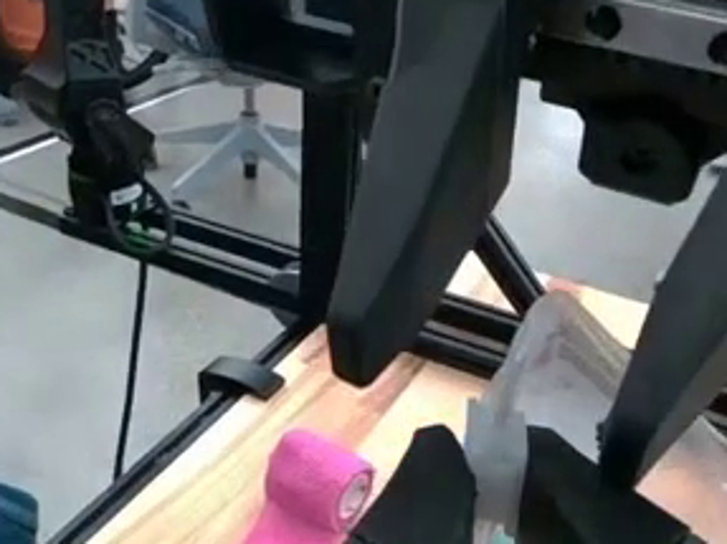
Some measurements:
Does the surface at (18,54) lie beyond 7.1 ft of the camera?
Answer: Yep.
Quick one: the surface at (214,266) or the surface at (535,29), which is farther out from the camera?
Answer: The surface at (214,266).
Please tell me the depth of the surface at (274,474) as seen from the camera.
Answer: 1.6 ft.
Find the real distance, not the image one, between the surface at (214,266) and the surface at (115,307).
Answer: 4.4 ft.
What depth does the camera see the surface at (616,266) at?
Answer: 8.1 ft.
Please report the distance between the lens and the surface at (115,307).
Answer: 6.6 ft.
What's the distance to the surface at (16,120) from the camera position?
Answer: 9.8 ft.
